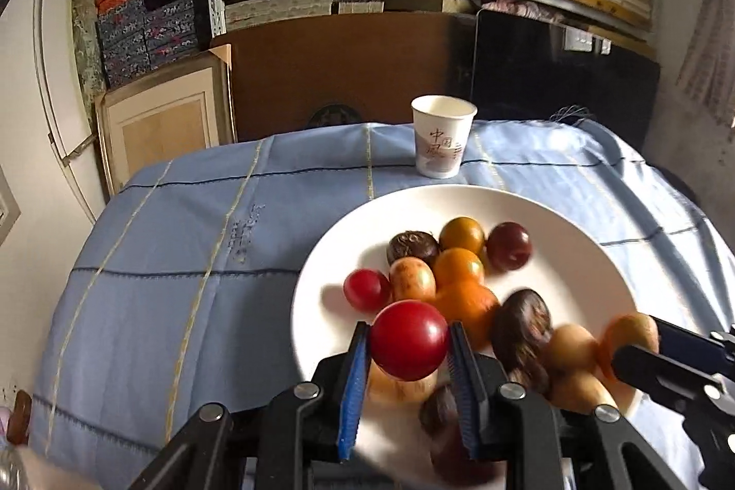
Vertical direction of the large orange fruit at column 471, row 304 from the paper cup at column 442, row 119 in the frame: down
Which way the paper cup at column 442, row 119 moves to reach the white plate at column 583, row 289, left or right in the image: right.
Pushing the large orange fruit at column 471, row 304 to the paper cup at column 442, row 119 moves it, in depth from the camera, farther
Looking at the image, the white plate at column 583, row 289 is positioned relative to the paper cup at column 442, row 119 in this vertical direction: down.
